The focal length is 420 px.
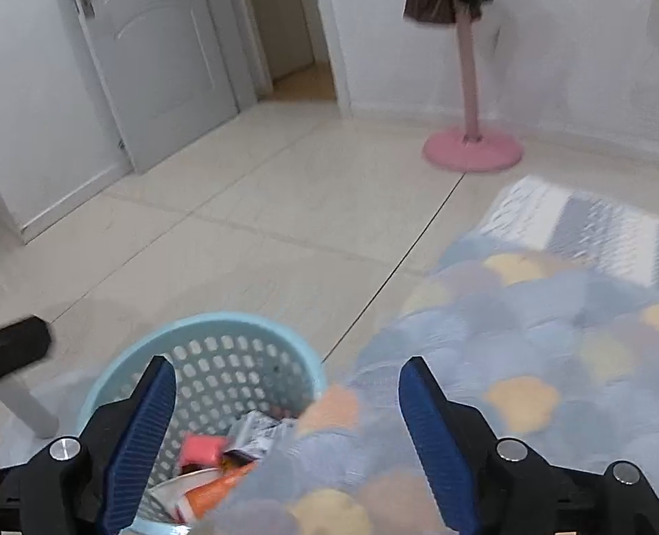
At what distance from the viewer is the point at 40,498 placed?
0.174ft

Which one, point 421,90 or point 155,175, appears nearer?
point 421,90

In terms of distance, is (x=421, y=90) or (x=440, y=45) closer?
(x=440, y=45)

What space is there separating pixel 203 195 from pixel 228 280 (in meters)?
0.579

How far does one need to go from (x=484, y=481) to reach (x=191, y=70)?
2330 mm

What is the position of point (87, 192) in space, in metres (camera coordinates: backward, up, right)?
(-1.768, 0.363, -1.154)

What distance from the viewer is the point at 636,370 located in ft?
0.824

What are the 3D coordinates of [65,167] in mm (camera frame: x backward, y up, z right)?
(-1646, 471, -1216)

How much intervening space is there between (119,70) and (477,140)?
159.5cm

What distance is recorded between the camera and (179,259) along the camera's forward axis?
1221 millimetres

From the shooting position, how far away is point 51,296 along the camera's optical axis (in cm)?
119.5

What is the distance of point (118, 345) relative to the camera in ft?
3.141

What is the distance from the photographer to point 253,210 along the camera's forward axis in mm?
1373

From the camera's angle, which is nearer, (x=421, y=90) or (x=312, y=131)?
(x=421, y=90)

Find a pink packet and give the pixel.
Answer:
(200, 448)

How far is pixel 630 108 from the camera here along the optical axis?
115.6 centimetres

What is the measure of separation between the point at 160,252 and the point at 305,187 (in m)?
0.535

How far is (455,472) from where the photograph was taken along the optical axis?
0.077 m
